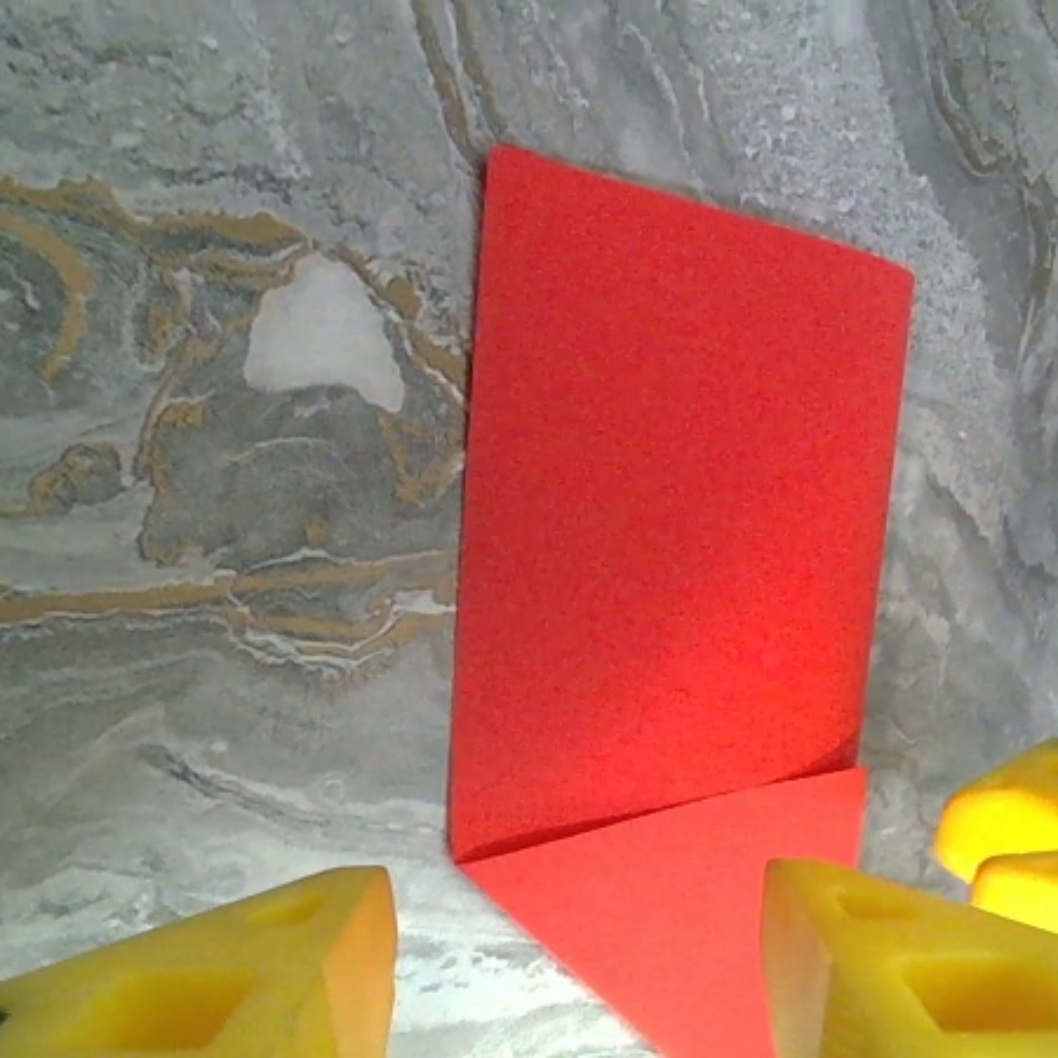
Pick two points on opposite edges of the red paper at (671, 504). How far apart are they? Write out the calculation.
Actual size ≈ 14.0 cm
Edges: (621, 1010), (702, 205)
Apparent size = √((702 − 621)² + (1010 − 205)²) = 809 px
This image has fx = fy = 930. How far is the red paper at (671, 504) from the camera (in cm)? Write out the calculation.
Distance = focal length × actual size ÷ apparent size = 930 × 14.0 ÷ 809 = 16.1 cm
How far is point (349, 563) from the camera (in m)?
0.120
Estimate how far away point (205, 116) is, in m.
0.103
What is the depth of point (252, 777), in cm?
11.5
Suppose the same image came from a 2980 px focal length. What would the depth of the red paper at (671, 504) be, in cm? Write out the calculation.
Distance = focal length × actual size ÷ apparent size = 2980 × 14.0 ÷ 809 = 51.6 cm
